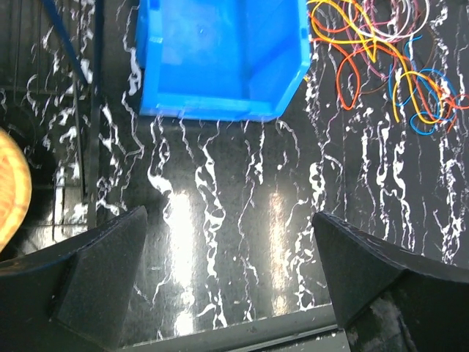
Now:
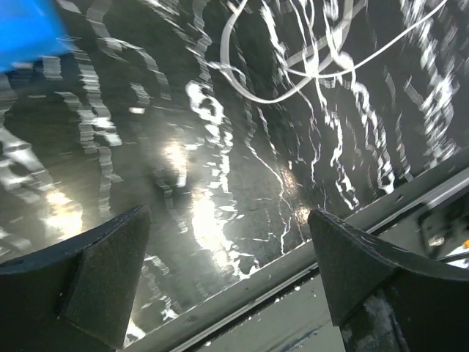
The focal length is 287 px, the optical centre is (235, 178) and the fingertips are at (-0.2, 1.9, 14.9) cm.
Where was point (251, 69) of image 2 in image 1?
[347, 168]
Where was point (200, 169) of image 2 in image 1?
[300, 219]
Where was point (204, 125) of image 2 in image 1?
[312, 192]
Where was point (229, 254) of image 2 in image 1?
[298, 286]
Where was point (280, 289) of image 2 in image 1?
[320, 331]
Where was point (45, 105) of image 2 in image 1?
[234, 144]
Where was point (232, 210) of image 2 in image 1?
[309, 255]
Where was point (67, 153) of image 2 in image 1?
[232, 177]
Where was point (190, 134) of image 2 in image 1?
[302, 194]
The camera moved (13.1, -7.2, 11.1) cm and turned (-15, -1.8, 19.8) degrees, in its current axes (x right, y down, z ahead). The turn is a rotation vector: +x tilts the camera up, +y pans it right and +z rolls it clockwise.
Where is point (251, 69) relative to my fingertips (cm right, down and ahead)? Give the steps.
Same point in image 1: (347, 168)
Lens distortion: small
Corrected for the turn = (347, 168) rotated by (15, 1.8, -19.8) degrees = (341, 48)
Shift in x = 341 - 251 = 90 px
Pixels from centre = 341 - 235 = 106 px
Depth = (focal length * move right - pixels from centre * move ahead) / shift = (287 * 13.1 - 106 * 11.1) / 90 = (3759.7 - 1176.6) / 90 = 2583.1 / 90 = 28.7 cm
Right of the camera = (x - centre x) * depth / focal length = (251 - 235) * 28.7 / 287 = 1.6 cm
Down from the camera = (y - centre y) * depth / focal length = (69 - 178) * 28.7 / 287 = -10.9 cm
Offset = (right, down, depth) - fingertips = (1.6, -10.9, 28.7) - (-0.2, 1.9, 14.9) = (1.8, -12.8, 13.8) cm
Between the fingers? no
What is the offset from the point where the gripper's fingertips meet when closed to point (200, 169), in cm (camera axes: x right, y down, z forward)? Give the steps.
Same point in image 1: (300, 219)
Lens distortion: small
Corrected for the turn = (300, 219) rotated by (15, 1.8, -19.8) degrees = (307, 118)
Shift in x = 307 - 200 = 107 px
Pixels from centre = 307 - 235 = 72 px
Depth = (focal length * move right - pixels from centre * move ahead) / shift = (287 * 13.1 - 72 * 11.1) / 107 = (3759.7 - 799.2) / 107 = 2960.5 / 107 = 27.7 cm
Right of the camera = (x - centre x) * depth / focal length = (200 - 235) * 27.7 / 287 = -3.4 cm
Down from the camera = (y - centre y) * depth / focal length = (169 - 178) * 27.7 / 287 = -0.9 cm
Offset = (right, down, depth) - fingertips = (-3.4, -0.9, 27.7) - (-0.2, 1.9, 14.9) = (-3.2, -2.8, 12.8) cm
Between the fingers? no
